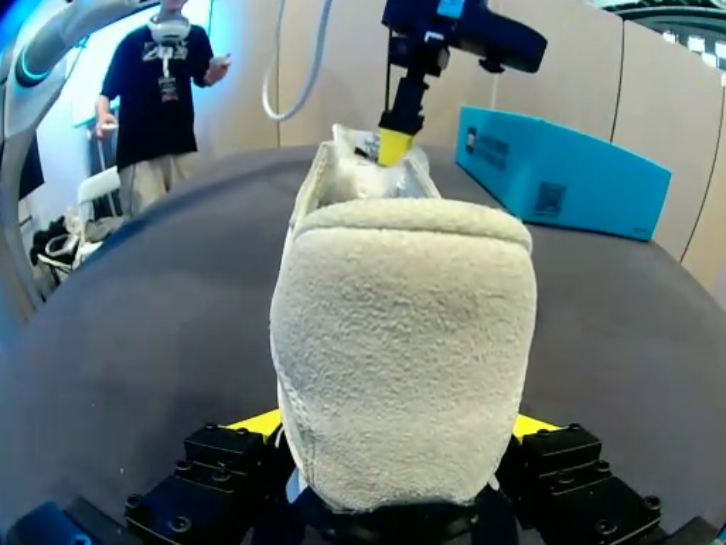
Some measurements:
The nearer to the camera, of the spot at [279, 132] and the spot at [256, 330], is the spot at [256, 330].
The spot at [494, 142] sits 0.416 meters from the camera.
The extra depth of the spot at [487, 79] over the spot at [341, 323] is 1.333 meters.
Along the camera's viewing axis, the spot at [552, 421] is 0.123 meters out.
